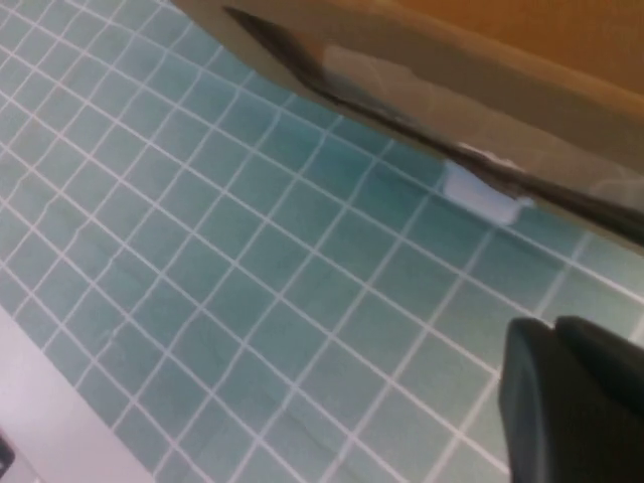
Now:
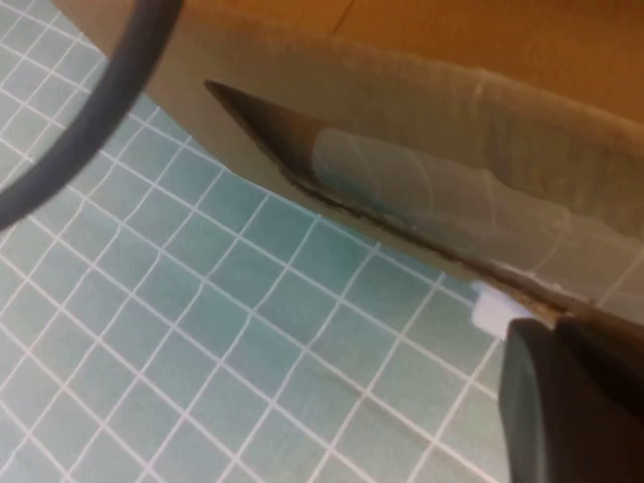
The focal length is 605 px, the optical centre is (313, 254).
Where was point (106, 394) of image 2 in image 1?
[192, 214]
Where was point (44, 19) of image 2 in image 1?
out of view
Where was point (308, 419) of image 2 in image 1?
[377, 221]
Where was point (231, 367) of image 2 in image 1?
[306, 185]
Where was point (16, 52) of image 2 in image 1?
out of view
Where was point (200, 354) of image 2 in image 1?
[278, 177]
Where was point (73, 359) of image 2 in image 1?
[162, 188]
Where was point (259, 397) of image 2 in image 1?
[332, 208]
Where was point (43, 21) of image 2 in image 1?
out of view
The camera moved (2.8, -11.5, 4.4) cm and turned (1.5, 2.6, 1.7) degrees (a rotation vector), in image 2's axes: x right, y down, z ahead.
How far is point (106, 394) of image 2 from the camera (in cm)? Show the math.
In image 1: (192, 214)
Lens distortion: small
With the camera's turn undone = (192, 214) rotated by (-1.5, -2.6, -1.7) degrees = (162, 234)
Disparity in y = 234 − 394 = -160 px
Pixels from centre = 234 − 254 = -20 px
Depth = (focal length × move down − pixels from centre × move ahead) ÷ disparity = (605 × (-11.5) − (-20) × 4.4) ÷ (-160) = (-6957.5 − (-88)) ÷ (-160) = -6869.5 ÷ (-160) = 42.9 cm
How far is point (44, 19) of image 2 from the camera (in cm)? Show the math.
In image 1: out of view, so can't triangulate
Estimated depth ≈ 62.9 cm
